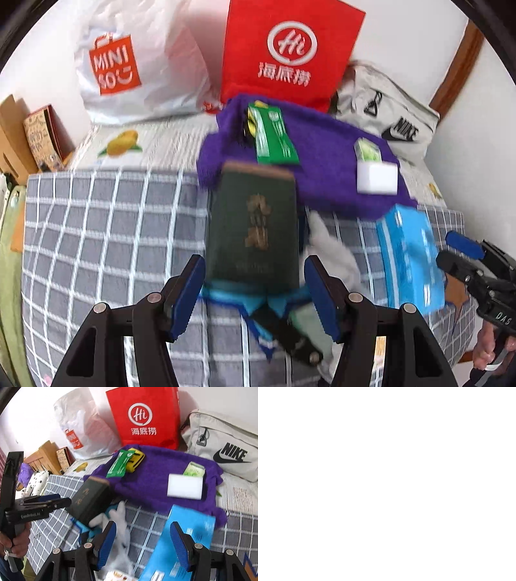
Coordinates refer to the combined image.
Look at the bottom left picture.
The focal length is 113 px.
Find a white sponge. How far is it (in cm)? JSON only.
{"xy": [185, 486], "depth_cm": 23.7}
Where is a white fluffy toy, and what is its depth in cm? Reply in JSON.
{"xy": [121, 527], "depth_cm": 22.1}
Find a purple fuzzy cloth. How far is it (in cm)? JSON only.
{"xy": [155, 478], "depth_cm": 32.2}
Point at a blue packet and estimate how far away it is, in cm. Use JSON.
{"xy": [164, 556], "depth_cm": 14.8}
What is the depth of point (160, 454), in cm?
37.4
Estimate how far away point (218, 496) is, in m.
0.255
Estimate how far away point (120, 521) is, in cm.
23.0
